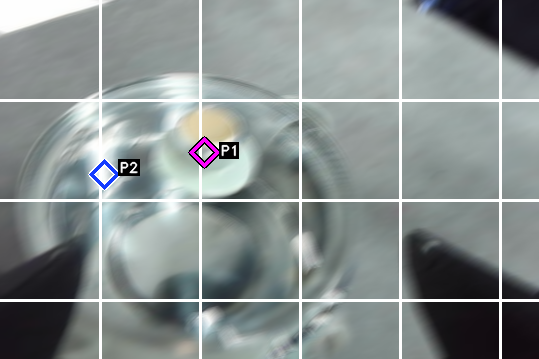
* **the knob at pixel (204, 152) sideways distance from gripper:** left by 27 mm
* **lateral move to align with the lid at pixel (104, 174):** left by 116 mm
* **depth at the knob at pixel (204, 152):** 306 mm
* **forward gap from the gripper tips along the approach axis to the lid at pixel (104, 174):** 244 mm
